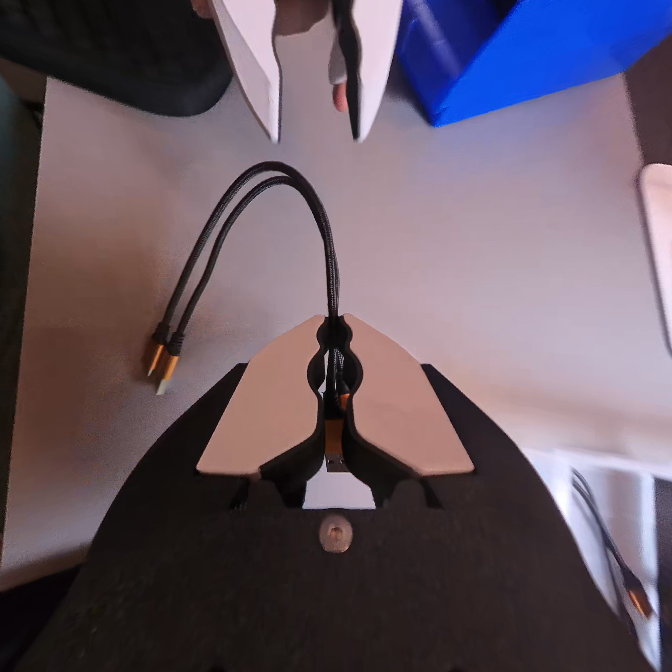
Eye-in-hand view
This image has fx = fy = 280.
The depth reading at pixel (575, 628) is 0.04m.
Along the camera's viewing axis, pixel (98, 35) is 0.20m out.
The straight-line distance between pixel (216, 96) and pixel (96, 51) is 0.08m.
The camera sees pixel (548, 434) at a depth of 0.24m.
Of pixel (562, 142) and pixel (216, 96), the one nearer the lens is pixel (216, 96).
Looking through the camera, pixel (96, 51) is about 0.20m away.
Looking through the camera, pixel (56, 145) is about 0.20m away.
